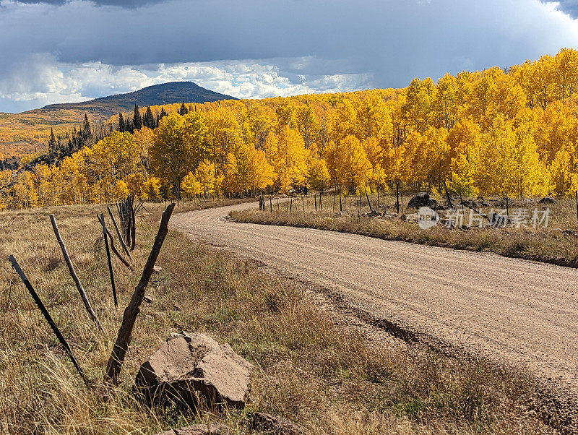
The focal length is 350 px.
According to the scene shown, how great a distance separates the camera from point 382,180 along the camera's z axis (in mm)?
49094

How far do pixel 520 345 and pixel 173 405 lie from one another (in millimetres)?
5792

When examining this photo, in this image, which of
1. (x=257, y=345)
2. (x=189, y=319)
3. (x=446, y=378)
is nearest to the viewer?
(x=446, y=378)

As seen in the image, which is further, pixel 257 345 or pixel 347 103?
pixel 347 103

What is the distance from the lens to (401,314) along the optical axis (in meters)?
7.66

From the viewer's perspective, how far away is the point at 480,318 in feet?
23.8

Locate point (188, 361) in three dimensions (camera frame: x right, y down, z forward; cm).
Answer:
(-143, 206, 494)

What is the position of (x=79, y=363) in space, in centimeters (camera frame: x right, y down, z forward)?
(-304, 212, 502)

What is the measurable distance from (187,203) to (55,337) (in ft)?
144

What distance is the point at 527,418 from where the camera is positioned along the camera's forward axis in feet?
14.2

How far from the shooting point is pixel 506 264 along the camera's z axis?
11055 mm

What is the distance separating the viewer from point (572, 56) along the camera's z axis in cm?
4594

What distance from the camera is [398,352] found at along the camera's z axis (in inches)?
243

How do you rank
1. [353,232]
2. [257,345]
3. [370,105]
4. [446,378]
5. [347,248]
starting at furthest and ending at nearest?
[370,105]
[353,232]
[347,248]
[257,345]
[446,378]

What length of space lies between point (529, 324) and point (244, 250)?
36.4 feet

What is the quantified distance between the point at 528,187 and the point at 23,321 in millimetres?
32209

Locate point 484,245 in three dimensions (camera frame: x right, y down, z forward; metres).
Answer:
(7.42, 1.06, 13.16)

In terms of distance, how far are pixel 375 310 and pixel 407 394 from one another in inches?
124

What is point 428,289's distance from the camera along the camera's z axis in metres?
9.15

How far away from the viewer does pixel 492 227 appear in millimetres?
15555

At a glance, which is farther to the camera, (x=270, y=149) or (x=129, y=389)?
(x=270, y=149)

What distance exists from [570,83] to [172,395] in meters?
62.4

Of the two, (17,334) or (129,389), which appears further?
(17,334)
